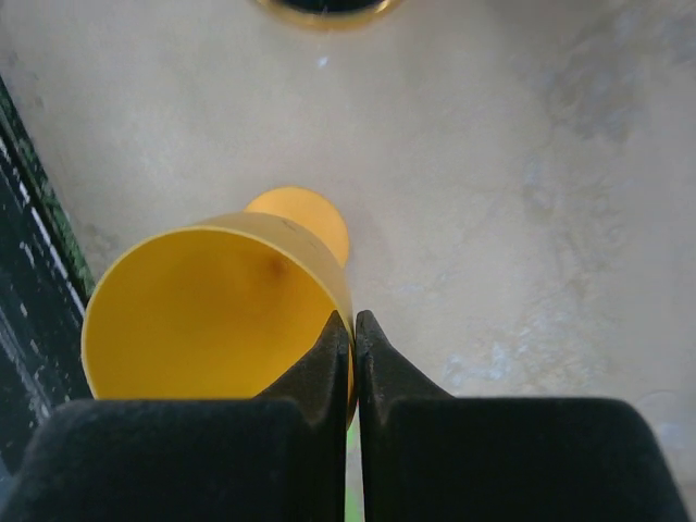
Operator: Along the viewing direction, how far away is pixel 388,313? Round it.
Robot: I'd say 0.35 m.
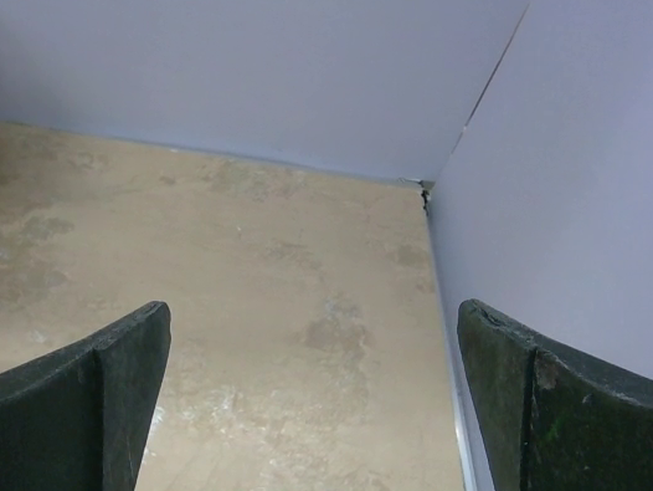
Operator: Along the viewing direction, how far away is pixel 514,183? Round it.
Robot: I'd say 0.61 m.
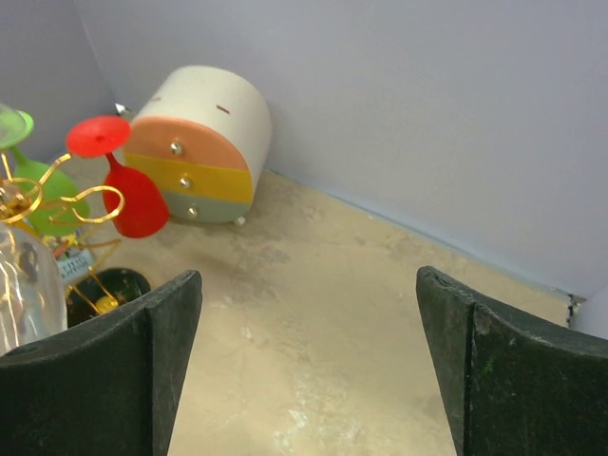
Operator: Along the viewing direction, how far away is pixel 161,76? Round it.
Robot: I'd say 0.85 m.
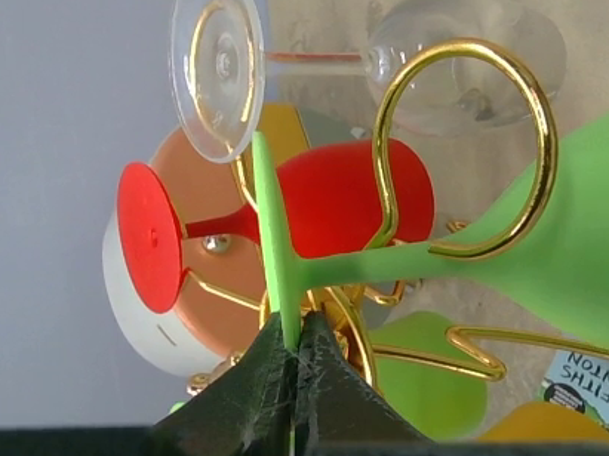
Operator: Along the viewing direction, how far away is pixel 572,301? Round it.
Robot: I'd say 0.14 m.
